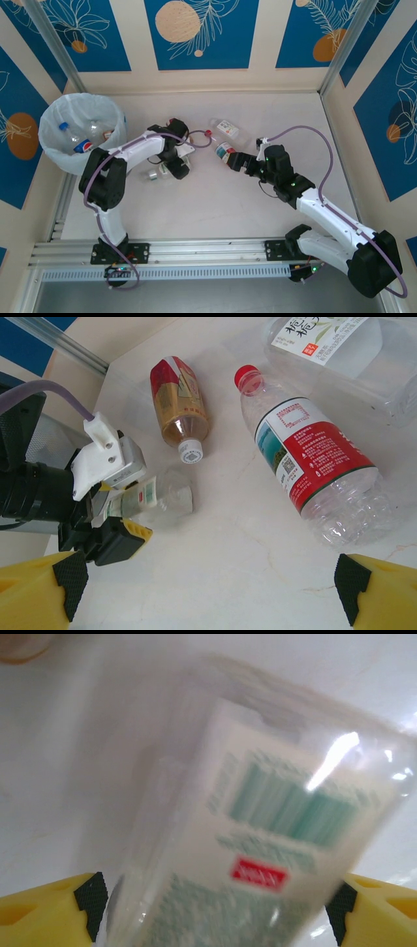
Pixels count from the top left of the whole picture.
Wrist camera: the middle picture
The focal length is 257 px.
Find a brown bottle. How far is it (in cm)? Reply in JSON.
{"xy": [177, 398], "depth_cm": 34.5}
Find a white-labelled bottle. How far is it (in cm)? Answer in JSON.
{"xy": [339, 343], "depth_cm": 22.2}
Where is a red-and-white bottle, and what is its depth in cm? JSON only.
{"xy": [306, 457], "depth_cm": 19.9}
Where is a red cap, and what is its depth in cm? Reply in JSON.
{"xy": [246, 377], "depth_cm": 29.8}
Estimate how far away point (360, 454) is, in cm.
18.9
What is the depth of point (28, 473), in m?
0.23
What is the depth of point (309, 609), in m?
0.21
